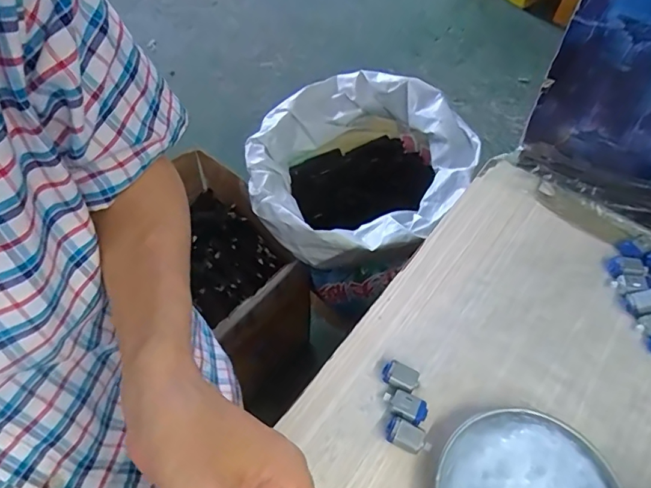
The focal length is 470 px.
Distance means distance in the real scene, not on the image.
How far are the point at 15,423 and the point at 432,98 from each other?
674 millimetres

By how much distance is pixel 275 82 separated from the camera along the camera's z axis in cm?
165.5

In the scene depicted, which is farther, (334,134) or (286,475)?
(334,134)

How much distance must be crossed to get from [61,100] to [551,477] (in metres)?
0.40

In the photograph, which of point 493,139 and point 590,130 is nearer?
point 590,130

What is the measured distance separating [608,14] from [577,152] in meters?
0.14

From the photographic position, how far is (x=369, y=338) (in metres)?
0.40

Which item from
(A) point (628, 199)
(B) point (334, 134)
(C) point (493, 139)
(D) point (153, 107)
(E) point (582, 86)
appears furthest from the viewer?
(C) point (493, 139)

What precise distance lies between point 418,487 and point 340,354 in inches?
4.48

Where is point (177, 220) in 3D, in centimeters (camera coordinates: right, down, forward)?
(-11.1, -1.7, 35.4)

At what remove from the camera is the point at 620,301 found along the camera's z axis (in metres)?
0.44

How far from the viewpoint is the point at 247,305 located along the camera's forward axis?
71.7 centimetres

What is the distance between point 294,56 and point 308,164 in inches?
38.38

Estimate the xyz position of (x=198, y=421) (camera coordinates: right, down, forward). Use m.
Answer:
(-0.063, 0.088, 0.234)

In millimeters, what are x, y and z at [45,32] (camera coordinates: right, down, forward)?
(-143, -108, 242)

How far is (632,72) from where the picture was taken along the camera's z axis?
1.286 ft

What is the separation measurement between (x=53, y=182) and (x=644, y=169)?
0.50 m

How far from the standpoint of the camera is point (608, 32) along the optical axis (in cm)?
38.7

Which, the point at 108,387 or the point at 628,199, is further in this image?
the point at 628,199

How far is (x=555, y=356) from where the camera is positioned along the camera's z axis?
40.3 centimetres

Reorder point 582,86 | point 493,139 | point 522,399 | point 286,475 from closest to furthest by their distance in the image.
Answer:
point 286,475 < point 522,399 < point 582,86 < point 493,139

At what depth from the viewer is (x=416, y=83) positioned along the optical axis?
762 mm

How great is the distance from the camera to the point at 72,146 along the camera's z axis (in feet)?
0.91
